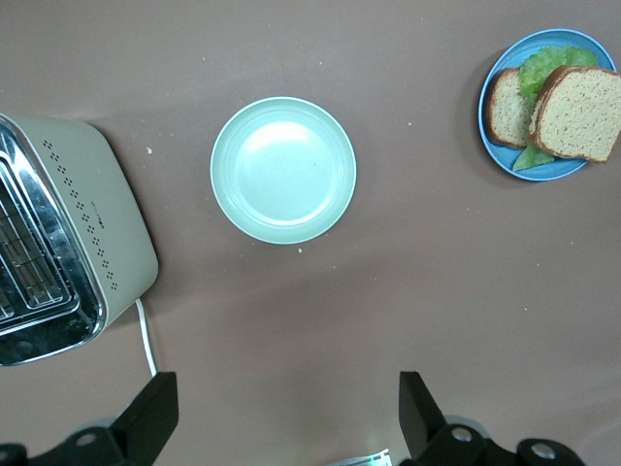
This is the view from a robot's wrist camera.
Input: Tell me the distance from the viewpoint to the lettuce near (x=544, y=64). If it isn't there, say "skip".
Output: 48.8 centimeters.
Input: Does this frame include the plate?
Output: Yes.
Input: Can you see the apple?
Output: No.
